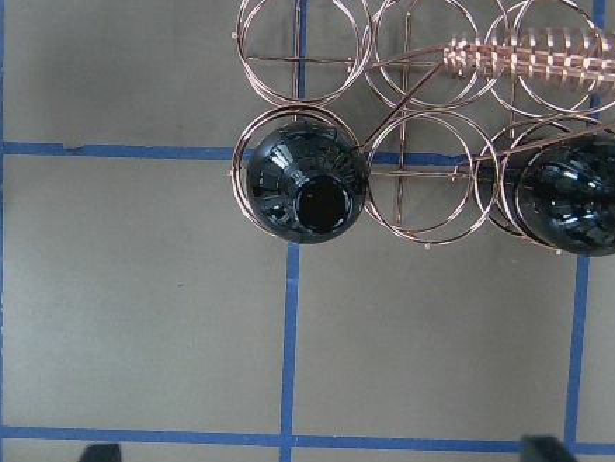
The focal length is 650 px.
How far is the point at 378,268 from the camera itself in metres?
0.545

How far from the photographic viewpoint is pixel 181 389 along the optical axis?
1.795 ft

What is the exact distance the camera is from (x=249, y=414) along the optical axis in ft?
1.812

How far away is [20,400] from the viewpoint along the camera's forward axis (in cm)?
54.1

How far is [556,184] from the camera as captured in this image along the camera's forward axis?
0.387 m

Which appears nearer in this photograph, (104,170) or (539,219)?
(539,219)

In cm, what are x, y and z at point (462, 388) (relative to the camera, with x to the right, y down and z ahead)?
(12.9, 13.1, 55.9)

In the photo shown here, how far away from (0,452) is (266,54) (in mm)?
402

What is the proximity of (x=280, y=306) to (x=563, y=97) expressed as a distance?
0.286 m

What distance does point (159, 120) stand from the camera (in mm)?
523

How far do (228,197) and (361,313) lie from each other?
147 mm

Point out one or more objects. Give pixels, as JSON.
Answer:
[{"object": "copper wire basket", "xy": [420, 115]}]

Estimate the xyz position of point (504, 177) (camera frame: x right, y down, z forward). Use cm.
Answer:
(12.9, -3.5, 43.5)

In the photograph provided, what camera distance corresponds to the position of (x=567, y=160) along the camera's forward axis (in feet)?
1.273

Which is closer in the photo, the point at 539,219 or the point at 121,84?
the point at 539,219

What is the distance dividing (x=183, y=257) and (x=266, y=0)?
0.715 feet

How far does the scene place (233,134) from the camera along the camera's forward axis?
52.7 centimetres

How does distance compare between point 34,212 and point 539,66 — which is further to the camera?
point 34,212
